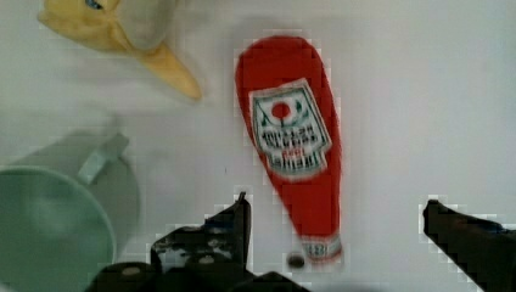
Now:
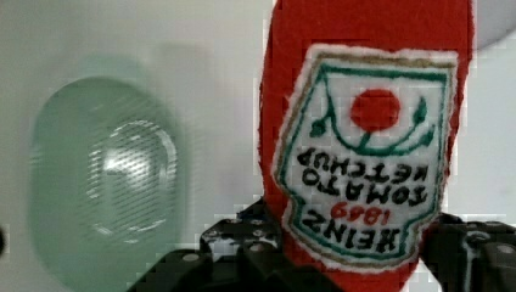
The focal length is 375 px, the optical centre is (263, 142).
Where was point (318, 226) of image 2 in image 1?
moved
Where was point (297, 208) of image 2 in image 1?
moved
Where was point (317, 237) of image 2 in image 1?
moved
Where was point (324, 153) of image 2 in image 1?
moved
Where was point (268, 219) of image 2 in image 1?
on the gripper
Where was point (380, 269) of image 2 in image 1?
moved
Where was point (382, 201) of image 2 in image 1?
moved
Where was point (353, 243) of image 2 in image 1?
moved
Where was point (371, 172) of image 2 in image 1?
moved
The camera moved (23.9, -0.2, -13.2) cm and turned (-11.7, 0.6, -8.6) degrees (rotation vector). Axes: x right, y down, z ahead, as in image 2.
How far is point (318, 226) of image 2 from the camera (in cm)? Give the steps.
In image 1: it moved, so can't triangulate
Depth by eye ≈ 12.0 cm
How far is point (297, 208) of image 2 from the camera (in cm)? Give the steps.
In image 1: it moved, so can't triangulate
Depth by eye ≈ 12.0 cm
